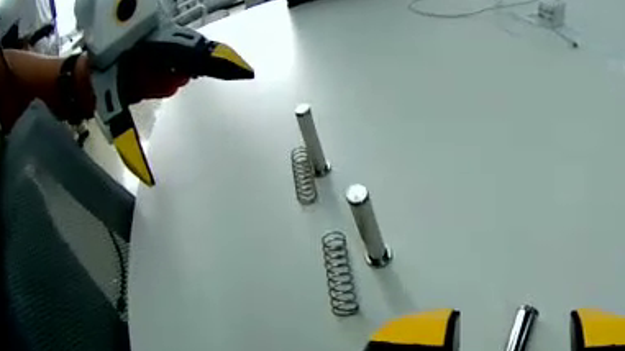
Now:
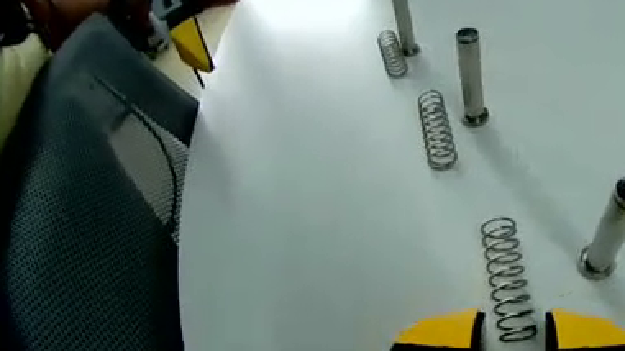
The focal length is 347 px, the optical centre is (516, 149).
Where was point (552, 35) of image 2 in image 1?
[462, 149]
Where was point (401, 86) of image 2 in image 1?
[312, 210]
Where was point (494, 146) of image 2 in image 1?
[396, 289]
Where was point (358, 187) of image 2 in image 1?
[277, 325]
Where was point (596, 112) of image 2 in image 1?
[498, 246]
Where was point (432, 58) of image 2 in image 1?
[342, 179]
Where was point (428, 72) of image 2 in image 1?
[338, 198]
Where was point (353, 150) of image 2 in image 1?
[270, 284]
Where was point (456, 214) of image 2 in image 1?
out of view
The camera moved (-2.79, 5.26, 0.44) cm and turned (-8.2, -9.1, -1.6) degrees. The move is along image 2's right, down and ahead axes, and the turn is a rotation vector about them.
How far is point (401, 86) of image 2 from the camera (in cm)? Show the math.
In image 1: (312, 210)
Lens distortion: too large to triangulate
Depth by eye ≈ 22.6 cm
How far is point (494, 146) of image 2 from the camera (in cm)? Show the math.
In image 1: (396, 289)
Lens distortion: too large to triangulate
Depth by eye ≈ 18.9 cm
